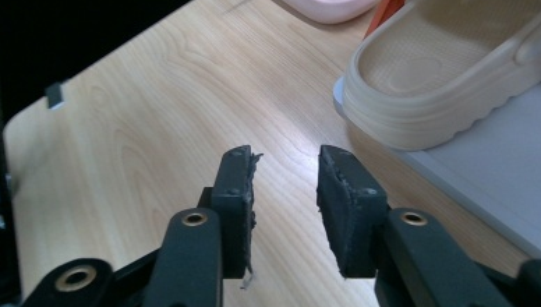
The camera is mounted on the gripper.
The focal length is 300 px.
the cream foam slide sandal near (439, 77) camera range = 206 millimeters
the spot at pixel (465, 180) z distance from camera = 200 millimeters
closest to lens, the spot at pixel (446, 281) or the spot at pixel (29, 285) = The spot at pixel (446, 281)
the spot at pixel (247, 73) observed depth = 317 millimeters
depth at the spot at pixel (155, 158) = 286 millimeters
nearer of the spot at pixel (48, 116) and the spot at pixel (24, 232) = The spot at pixel (24, 232)
